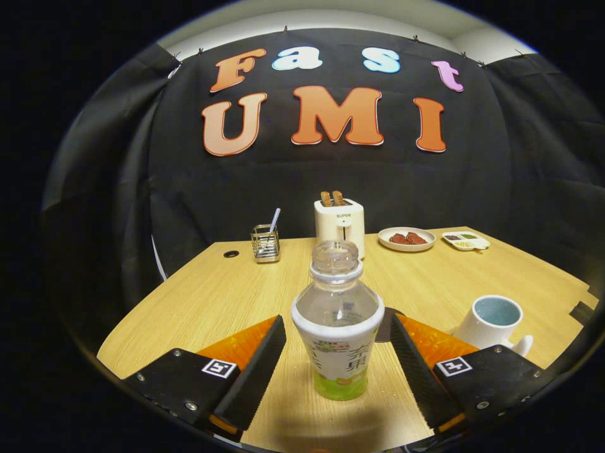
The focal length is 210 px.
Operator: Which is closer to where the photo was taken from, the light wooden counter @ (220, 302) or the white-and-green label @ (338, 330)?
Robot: The white-and-green label.
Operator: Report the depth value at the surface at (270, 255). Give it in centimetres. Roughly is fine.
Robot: 56 centimetres.
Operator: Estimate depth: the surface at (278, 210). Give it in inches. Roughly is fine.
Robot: 25 inches.
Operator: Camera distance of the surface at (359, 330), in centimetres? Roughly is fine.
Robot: 10 centimetres.
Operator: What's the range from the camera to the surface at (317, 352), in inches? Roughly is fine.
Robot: 5 inches.
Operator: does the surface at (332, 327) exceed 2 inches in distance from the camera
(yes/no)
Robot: Yes.
